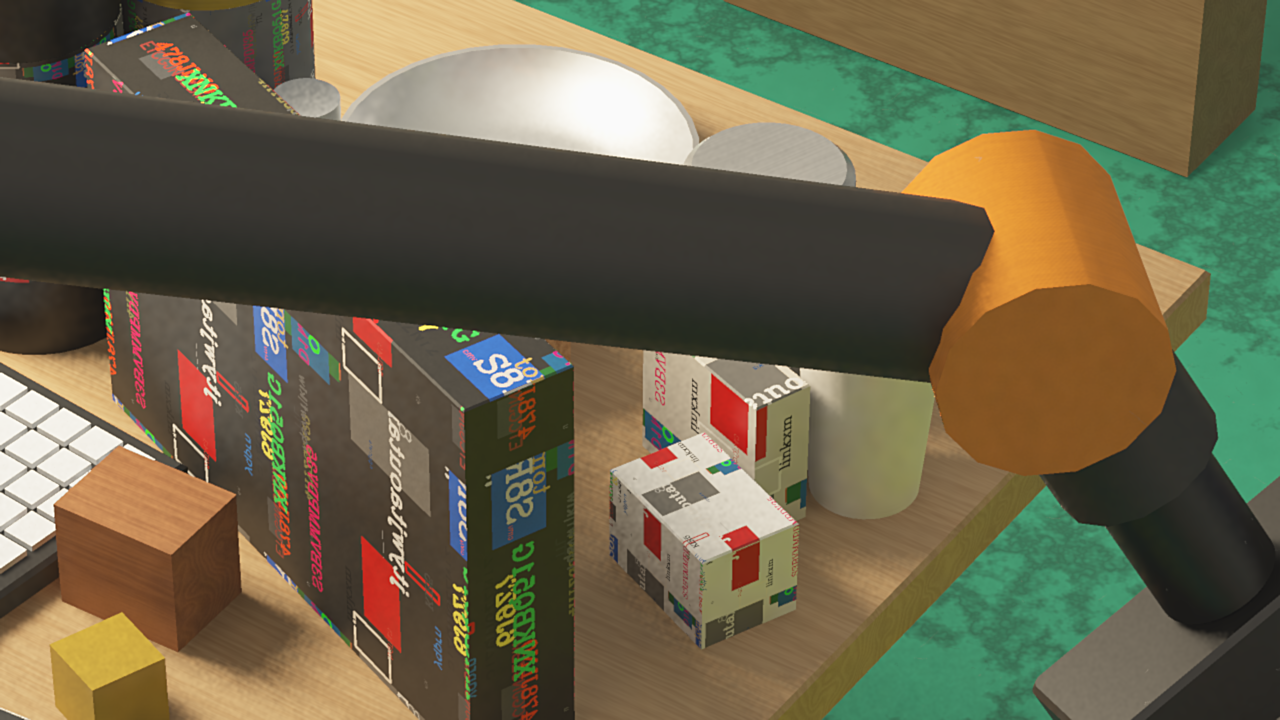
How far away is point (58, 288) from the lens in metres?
2.043

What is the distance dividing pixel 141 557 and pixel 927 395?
0.331m

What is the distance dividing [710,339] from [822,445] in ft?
1.997

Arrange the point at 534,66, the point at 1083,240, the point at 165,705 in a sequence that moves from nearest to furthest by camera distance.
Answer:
the point at 1083,240 → the point at 165,705 → the point at 534,66

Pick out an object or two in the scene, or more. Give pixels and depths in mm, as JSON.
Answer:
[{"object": "block", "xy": [148, 547], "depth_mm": 1883}]

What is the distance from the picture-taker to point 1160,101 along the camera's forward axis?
11.194 feet

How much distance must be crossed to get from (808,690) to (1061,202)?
0.546 m

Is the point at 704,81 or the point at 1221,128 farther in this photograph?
the point at 1221,128

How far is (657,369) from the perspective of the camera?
6.492 ft

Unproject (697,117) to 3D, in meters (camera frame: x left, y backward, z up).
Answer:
(-0.027, -2.209, 0.114)

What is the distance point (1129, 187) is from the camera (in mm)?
3431

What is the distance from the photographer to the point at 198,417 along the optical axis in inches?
77.22

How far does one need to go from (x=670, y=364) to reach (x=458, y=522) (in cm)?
21.4

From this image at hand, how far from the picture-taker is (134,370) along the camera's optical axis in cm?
200.4

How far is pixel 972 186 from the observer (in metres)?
1.399

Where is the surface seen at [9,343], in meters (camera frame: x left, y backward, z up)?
(0.276, -2.060, 0.007)

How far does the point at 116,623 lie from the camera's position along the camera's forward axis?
1.873 metres

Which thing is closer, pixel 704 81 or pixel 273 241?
pixel 273 241
